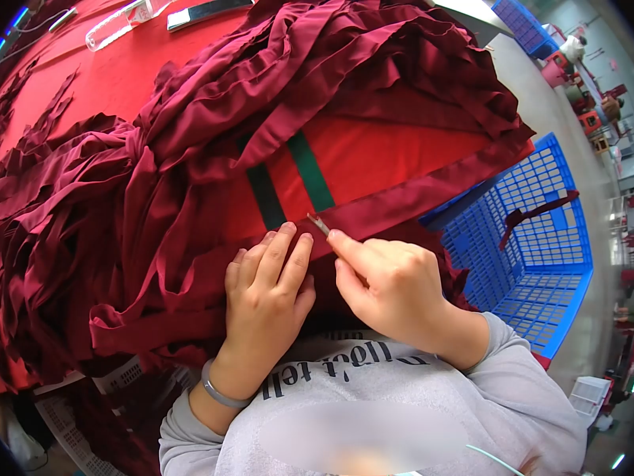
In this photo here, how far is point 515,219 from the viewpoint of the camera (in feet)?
3.588

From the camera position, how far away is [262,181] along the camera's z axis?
0.813 feet

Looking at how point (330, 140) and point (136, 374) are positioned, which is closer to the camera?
point (330, 140)

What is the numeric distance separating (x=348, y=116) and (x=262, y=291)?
222 millimetres

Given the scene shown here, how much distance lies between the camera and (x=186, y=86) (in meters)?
0.185

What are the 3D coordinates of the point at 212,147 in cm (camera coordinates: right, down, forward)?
(-10.8, -9.3, 22.4)

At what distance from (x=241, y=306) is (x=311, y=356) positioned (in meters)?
0.134

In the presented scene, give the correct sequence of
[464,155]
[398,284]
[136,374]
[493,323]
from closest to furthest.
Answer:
[398,284], [493,323], [464,155], [136,374]

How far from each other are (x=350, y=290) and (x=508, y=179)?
1364 mm

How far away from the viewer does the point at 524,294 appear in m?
0.967

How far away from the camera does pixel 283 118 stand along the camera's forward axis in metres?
0.240

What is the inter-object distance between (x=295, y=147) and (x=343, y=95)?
9.7cm

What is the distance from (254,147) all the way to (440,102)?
0.279m

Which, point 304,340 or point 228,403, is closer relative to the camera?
point 228,403

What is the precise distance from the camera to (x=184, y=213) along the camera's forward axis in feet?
0.623

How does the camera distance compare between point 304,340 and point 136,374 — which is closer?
point 304,340

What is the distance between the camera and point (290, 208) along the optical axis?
249 mm

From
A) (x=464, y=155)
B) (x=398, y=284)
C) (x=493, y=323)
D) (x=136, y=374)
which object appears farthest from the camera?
(x=136, y=374)

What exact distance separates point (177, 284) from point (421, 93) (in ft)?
1.265

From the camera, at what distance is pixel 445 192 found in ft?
0.894

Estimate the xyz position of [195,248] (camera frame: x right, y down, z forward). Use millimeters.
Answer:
(-116, 10, 213)

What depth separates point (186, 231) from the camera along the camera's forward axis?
200 mm

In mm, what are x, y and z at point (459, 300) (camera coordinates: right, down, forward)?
(623, 270, 914)
